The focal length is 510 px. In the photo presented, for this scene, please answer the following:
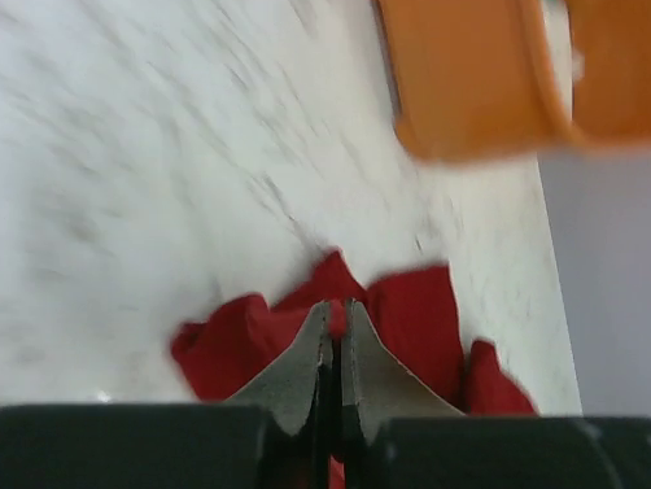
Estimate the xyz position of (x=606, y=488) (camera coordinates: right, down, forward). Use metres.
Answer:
(0.017, 0.015, 0.030)

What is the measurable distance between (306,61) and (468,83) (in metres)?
0.147

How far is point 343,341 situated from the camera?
0.109 meters

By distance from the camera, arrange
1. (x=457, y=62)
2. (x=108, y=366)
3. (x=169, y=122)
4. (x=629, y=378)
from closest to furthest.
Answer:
(x=108, y=366) < (x=169, y=122) < (x=457, y=62) < (x=629, y=378)

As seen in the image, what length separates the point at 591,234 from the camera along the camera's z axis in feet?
2.361

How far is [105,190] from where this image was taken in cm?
34.3

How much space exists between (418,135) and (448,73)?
6.7cm

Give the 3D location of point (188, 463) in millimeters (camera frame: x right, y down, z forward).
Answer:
(-9, 14, 32)

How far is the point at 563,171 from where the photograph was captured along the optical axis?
0.739m

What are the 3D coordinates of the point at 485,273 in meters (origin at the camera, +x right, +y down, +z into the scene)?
(0.192, 0.034, 0.601)

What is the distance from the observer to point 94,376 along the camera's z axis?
0.324 metres

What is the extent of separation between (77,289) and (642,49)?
0.715 metres

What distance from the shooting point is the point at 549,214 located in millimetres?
758

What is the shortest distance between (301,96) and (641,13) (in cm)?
49.8

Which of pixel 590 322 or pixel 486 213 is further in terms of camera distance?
pixel 590 322

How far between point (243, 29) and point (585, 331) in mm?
636

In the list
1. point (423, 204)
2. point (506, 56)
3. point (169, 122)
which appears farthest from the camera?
point (423, 204)

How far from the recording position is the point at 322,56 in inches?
18.93

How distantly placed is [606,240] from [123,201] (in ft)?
2.114

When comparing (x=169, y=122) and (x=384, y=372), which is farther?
(x=169, y=122)

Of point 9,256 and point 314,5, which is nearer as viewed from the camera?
point 9,256

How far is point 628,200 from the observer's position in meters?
0.679

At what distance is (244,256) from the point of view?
1.318 ft
